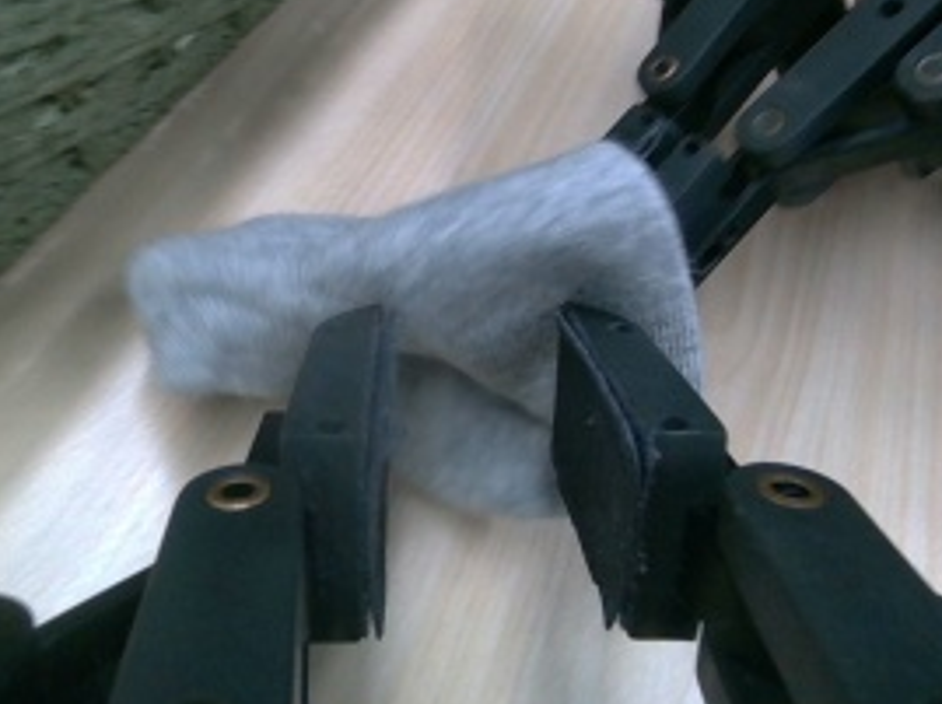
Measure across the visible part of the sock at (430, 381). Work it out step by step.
Actual size ≈ 4.0 cm
Endpoints: (394, 212), (459, 510)
Apparent size = √((459 - 394)² + (510 - 212)²) = 305 px
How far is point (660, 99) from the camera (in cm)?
13.5
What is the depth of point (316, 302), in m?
0.099
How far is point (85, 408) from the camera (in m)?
0.126
